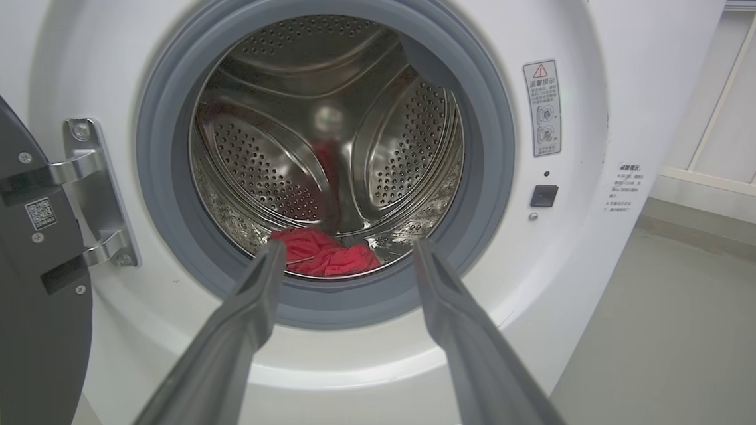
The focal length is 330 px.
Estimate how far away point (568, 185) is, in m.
0.309
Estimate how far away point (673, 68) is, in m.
0.248
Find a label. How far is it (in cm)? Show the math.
Location: (539, 72)
Edges: (539, 62), (550, 154)
Size in the image = √((550 − 539)² + (154 − 62)²) = 93 px
Physical size ≈ 8.0 cm
Depth = focal length × physical size / size in the image = 330 × 8.0 / 93 = 28.4 cm
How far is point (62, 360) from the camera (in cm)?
25.5
